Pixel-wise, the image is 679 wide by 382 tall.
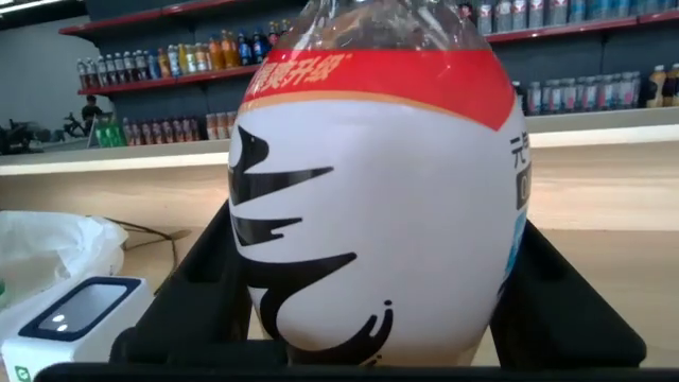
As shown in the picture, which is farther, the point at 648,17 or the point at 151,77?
the point at 151,77

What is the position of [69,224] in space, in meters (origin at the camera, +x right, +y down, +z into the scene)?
(-0.473, 0.058, 0.608)

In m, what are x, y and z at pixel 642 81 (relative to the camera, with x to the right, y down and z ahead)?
(1.421, -0.516, 1.621)

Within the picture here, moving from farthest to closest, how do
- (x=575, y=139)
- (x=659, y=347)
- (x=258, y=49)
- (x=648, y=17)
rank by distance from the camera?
(x=258, y=49)
(x=648, y=17)
(x=575, y=139)
(x=659, y=347)

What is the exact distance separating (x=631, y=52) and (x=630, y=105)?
0.256 meters

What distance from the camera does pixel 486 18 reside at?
163.6 cm

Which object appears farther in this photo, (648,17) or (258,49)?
(258,49)

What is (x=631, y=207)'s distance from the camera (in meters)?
0.510

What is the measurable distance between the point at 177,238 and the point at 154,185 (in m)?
0.144

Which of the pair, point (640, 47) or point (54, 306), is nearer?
point (54, 306)

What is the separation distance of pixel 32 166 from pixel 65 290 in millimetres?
388

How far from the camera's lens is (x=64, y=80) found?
2.967 m

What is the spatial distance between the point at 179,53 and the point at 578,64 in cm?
211.7

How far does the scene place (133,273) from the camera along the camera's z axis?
0.571 metres

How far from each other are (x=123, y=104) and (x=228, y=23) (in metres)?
0.881

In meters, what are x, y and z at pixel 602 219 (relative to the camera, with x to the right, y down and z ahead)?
(0.399, 0.042, 0.525)

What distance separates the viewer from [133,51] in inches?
84.44

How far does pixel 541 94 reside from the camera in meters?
1.712

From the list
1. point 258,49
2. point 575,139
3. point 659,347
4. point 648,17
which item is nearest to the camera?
point 659,347

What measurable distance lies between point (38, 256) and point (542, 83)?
79.58 inches

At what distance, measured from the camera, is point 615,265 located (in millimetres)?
449

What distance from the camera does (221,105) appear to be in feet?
7.241

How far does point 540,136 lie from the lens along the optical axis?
0.445 meters
